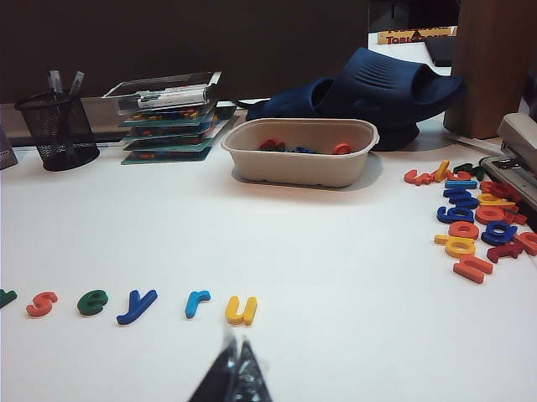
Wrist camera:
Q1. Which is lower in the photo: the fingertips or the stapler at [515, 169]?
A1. the fingertips

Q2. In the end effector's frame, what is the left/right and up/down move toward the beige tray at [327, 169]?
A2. right 2.5 inches, down 4.4 inches

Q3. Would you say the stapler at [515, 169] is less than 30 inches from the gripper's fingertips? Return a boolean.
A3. true

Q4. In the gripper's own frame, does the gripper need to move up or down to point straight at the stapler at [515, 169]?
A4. down

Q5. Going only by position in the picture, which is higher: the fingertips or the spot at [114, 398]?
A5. the fingertips

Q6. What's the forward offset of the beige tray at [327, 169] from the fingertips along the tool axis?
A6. 12.6 inches

